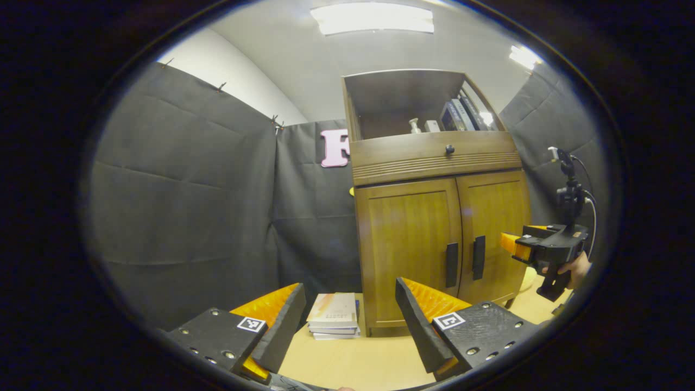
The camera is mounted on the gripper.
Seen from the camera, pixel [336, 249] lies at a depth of 46.3 cm.
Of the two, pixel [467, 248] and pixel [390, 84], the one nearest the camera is pixel [467, 248].
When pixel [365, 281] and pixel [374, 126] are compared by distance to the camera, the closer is pixel [365, 281].
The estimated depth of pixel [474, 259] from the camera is 14.9 cm.
